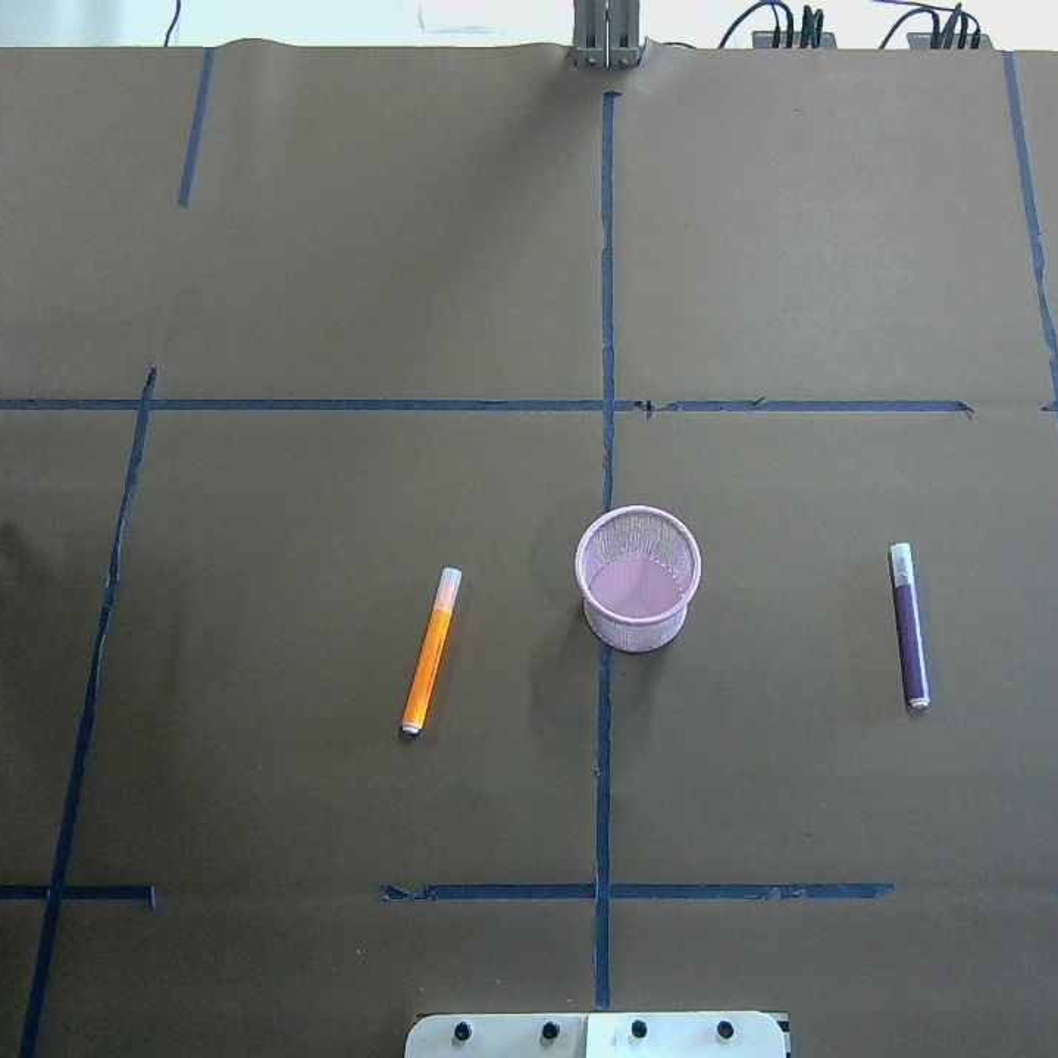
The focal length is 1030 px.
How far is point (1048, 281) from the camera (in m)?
0.95
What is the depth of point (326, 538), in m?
0.85
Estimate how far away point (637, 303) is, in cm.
93.8
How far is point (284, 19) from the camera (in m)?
1.19
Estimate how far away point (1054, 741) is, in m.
0.80
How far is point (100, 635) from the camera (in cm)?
82.4
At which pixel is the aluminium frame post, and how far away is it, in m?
(607, 33), 0.988 m
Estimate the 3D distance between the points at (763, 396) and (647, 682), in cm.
27.4
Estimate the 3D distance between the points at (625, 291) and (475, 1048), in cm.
62.9
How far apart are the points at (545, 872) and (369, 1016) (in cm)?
15.6
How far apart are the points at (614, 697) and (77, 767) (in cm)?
41.6
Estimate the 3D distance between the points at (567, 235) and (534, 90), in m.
0.17
